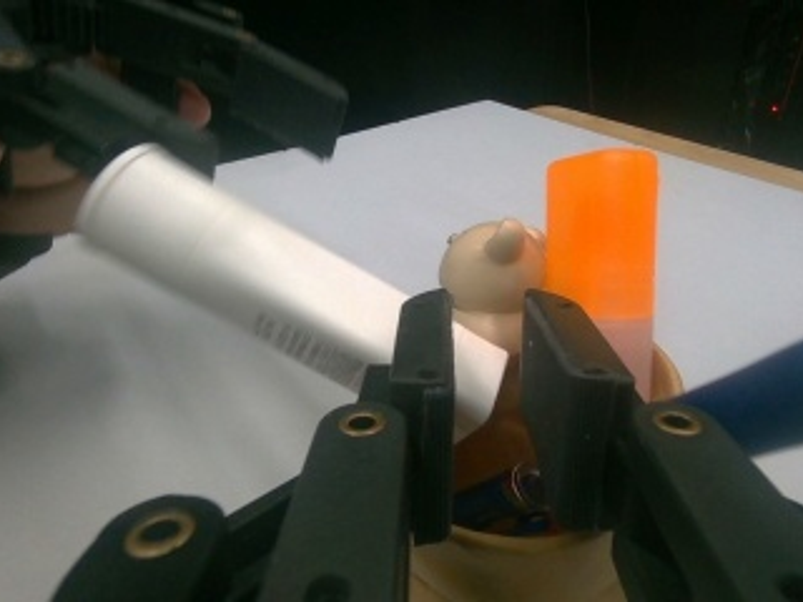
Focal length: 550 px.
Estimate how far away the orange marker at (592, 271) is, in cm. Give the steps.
True size ≈ 2.3 cm
Edges: (546, 270), (656, 273)
Apparent size = sqrt((656 - 546)^2 + (273 - 270)^2) = 110 px
Depth = focal length * true size / apparent size = 550 * 2.3 / 110 = 11.5 cm
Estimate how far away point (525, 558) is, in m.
0.09
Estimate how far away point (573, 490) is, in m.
0.08
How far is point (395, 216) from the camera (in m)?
0.37
